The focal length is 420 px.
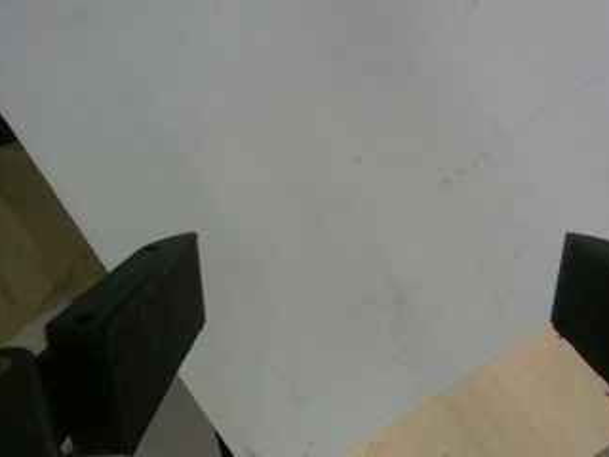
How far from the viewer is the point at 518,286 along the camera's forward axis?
10.26 inches

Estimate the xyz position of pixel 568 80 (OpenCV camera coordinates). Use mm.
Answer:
(169, -95, 251)

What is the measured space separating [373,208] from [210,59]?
13.3cm

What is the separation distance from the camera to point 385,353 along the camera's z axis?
10.40 inches

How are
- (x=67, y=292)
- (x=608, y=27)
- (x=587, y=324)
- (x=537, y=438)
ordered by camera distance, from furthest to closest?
1. (x=67, y=292)
2. (x=537, y=438)
3. (x=608, y=27)
4. (x=587, y=324)

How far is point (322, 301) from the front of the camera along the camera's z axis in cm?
26.2

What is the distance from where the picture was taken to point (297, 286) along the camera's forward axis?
0.261m

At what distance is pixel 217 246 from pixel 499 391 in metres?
0.221

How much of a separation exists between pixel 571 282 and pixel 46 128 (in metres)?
0.280

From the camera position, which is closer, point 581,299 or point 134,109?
point 581,299

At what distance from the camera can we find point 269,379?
0.266 m

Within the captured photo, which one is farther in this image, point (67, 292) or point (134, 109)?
point (67, 292)

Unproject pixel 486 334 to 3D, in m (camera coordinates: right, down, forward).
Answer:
(0.120, 0.070, 0.263)

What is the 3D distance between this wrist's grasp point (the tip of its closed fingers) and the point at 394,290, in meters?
0.159

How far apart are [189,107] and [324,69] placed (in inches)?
3.33

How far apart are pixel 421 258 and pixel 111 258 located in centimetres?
19.2

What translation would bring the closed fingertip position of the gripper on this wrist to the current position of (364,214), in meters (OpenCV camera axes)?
(0.020, -0.015, 0.146)

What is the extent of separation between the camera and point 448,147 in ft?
0.835

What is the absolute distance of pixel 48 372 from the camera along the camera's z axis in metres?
0.065

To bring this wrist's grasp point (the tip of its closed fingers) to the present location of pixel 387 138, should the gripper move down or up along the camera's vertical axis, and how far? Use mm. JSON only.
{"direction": "up", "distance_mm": 63}

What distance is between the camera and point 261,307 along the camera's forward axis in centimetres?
26.3

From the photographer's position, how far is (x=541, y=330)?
280 mm

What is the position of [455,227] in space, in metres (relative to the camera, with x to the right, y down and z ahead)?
(0.097, -0.001, 0.258)

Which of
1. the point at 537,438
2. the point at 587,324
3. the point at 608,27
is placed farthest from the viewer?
the point at 537,438

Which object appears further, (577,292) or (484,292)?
(484,292)

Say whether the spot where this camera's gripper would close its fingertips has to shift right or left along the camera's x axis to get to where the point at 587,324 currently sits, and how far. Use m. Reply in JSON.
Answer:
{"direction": "right", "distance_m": 0.042}

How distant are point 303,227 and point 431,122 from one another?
0.339 ft
